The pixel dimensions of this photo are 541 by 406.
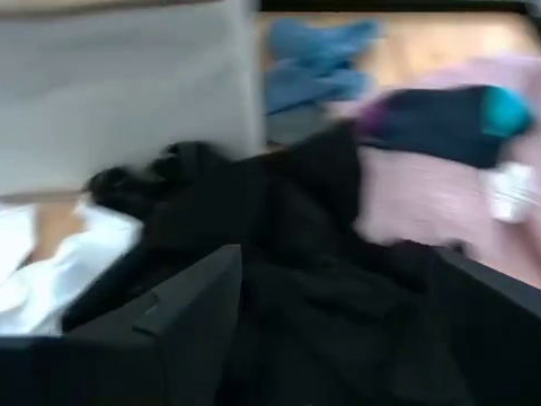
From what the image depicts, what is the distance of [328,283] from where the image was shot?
0.755ft

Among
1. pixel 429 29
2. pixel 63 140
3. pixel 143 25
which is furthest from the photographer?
pixel 429 29

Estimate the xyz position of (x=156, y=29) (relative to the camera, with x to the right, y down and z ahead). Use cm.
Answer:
(-6.6, -10.0, 21.7)

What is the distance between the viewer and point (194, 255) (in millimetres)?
258

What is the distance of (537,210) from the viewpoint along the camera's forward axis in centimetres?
32.0

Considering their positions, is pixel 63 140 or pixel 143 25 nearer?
pixel 143 25

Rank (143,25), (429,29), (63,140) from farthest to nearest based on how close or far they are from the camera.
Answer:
(429,29)
(63,140)
(143,25)

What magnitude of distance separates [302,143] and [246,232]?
115 mm

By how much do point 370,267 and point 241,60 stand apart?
0.543 feet

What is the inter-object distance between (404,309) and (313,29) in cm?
35.4

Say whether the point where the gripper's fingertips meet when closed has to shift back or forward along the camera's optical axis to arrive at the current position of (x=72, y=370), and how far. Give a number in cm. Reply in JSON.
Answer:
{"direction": "back", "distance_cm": 6.8}

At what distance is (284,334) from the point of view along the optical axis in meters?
0.23

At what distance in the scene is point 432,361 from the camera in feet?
0.70

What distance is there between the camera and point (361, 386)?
209mm

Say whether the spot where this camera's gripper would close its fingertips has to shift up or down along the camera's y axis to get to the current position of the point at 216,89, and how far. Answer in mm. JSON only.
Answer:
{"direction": "up", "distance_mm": 98}

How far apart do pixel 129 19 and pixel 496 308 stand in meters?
0.22

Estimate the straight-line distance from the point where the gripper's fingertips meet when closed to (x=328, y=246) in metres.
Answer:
0.15

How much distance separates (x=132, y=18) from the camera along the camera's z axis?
209 millimetres

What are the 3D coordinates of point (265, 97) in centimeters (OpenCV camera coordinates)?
(-0.5, -11.6, 40.6)

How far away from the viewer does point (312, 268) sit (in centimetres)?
23.8

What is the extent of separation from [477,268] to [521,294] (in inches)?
0.56

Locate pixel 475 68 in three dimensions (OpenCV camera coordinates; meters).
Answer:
(0.206, -0.136, 0.353)

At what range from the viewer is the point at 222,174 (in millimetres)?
305

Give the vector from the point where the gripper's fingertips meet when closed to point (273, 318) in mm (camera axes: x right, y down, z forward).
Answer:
(-17, 54, 123)

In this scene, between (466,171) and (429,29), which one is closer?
(466,171)

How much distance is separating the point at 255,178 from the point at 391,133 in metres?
0.15
